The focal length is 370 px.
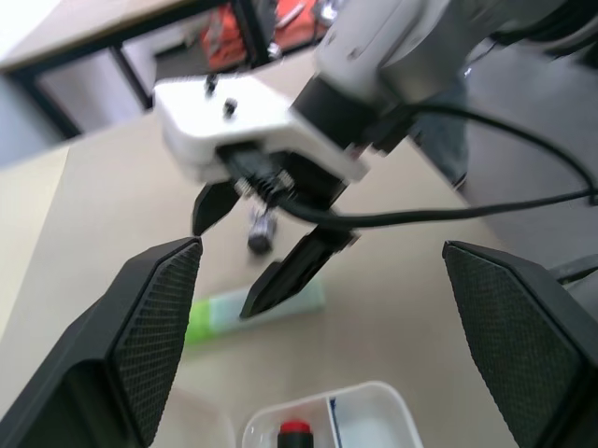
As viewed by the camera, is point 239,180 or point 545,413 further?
point 239,180

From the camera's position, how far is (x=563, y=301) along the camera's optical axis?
66 mm

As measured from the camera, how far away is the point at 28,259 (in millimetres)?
422

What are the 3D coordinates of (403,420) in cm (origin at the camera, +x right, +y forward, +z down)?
(5.4, 18.6, 10.0)

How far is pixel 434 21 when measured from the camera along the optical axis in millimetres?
158

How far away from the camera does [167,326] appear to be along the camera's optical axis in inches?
2.99

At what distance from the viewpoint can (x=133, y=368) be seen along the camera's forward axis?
0.06 metres

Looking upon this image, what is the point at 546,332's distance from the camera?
0.06 metres

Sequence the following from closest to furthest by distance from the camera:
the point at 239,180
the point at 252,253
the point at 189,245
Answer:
the point at 189,245 → the point at 239,180 → the point at 252,253

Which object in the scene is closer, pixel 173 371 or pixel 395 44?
pixel 173 371

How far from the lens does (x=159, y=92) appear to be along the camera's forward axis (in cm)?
17.1

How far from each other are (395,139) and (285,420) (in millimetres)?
170

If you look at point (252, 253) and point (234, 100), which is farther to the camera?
point (252, 253)

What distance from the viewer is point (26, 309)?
1.179 ft

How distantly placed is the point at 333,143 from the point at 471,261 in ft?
0.38

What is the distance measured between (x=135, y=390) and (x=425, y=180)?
30.0 cm

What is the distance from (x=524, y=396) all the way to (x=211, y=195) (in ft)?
0.61

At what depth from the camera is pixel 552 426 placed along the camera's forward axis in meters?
0.06

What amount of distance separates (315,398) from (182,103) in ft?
0.57

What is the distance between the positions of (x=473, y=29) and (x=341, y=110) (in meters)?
0.07

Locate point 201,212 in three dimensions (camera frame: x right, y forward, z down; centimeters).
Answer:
(-6.0, 22.7, -0.8)

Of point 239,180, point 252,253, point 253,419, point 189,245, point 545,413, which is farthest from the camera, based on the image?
point 252,253

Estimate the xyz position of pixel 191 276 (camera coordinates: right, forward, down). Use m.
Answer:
(-0.027, 0.093, 0.013)
